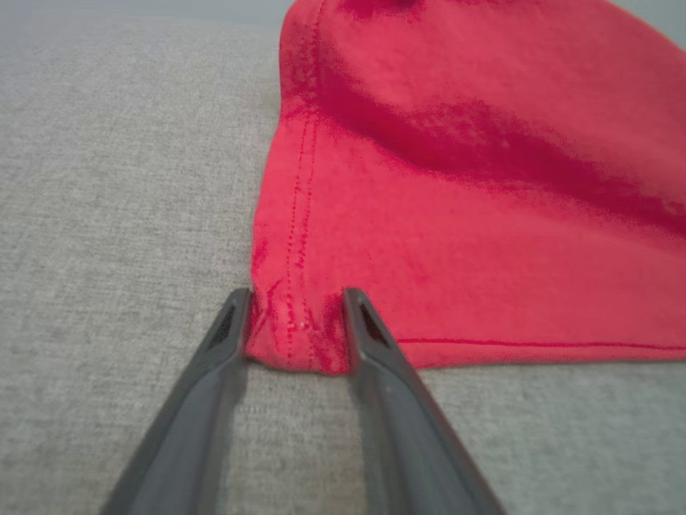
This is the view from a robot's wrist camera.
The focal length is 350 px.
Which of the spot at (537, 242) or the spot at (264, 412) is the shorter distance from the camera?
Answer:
the spot at (264, 412)
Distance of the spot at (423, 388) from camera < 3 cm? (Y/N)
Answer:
N
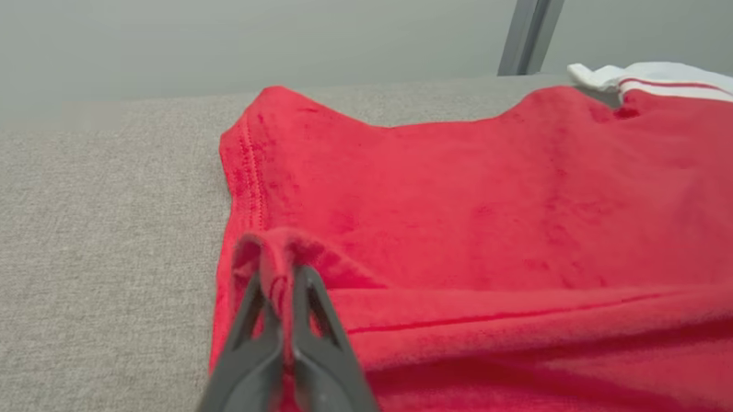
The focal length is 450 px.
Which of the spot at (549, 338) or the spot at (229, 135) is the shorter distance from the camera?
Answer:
the spot at (549, 338)
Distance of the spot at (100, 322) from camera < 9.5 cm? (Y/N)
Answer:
N
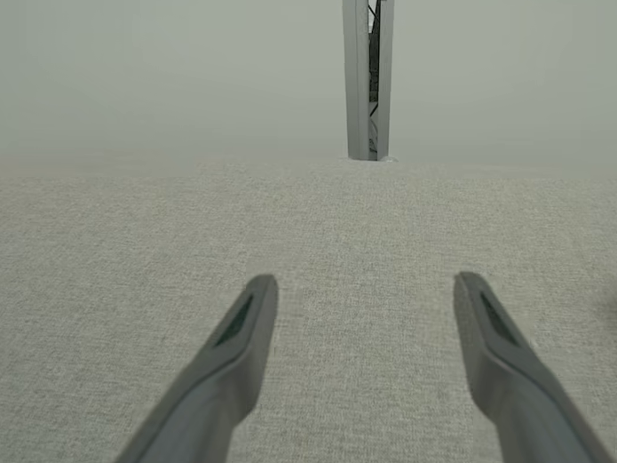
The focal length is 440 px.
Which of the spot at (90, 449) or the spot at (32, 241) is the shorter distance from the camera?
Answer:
the spot at (90, 449)
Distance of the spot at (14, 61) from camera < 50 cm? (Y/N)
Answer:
N
